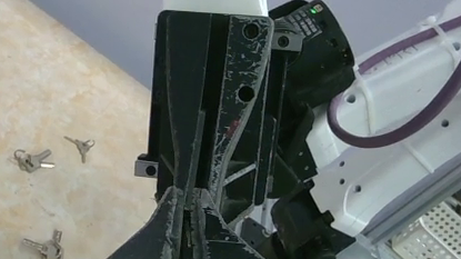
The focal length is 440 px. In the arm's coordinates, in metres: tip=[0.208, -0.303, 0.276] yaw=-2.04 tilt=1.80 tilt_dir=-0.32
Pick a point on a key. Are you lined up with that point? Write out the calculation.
Key: pixel (82, 145)
Going straight down, the gripper lands: below the image
Error right in the image ≈ -0.009 m
Error up in the image ≈ 0.340 m
Image right, in the arm's axes = (cos(yaw), sin(yaw)) = (cos(-2.04), sin(-2.04)) = (-0.452, -0.892)
Image up, in the arm's axes = (-sin(yaw), cos(yaw)) = (0.892, -0.452)
Move = error right · image right + error up · image up = -0.009 · (-0.452, -0.892) + 0.340 · (0.892, -0.452) = (0.307, -0.146) m
New position = tip + move = (0.208, -0.303) + (0.307, -0.146) = (0.515, -0.449) m
Distance to move = √(0.307² + (-0.146)²) = 0.340 m
Lined up (within 0.02 m)? 0.340 ≥ 0.02, so no
